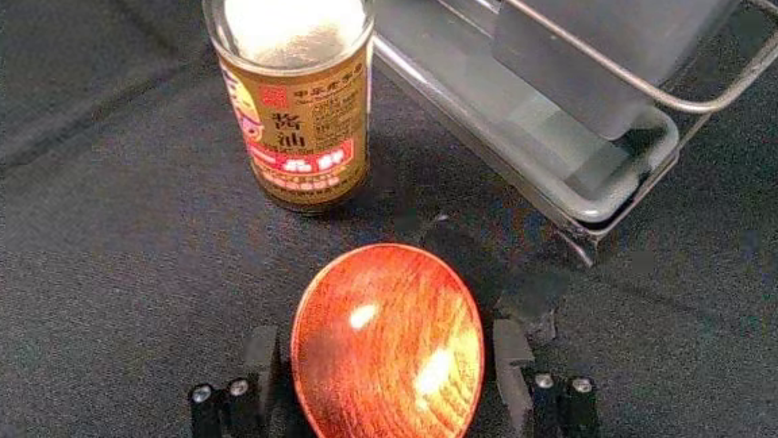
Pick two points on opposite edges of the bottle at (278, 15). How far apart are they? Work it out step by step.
Real size ≈ 4.5 cm
Opposite edges: (206, 17), (373, 13)
Size in pixels = sqrt((373 - 206)^2 + (17 - 13)^2) = 167 px
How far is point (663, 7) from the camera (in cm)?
14.6
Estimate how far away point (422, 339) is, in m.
0.18
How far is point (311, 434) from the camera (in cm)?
17.3
